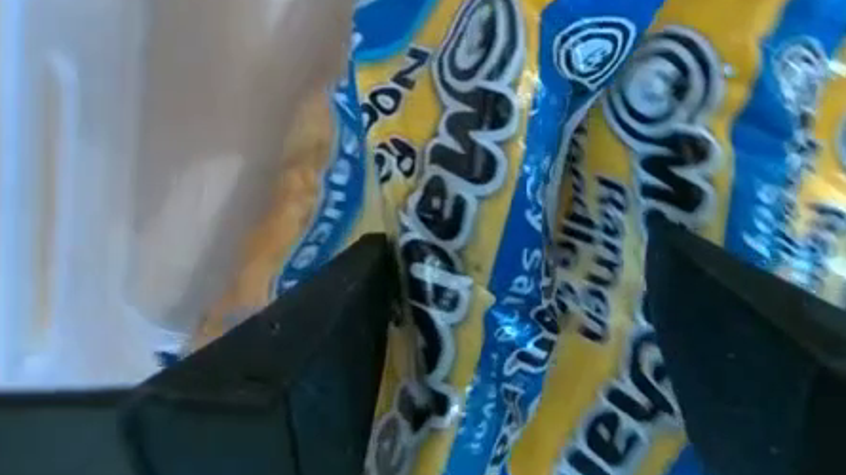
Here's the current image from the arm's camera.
how much distance between gripper fingers and the yellow-and-blue Maruchan packet at (529, 105)
Report lengths in cm. Format: JSON
Answer:
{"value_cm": 3.2}
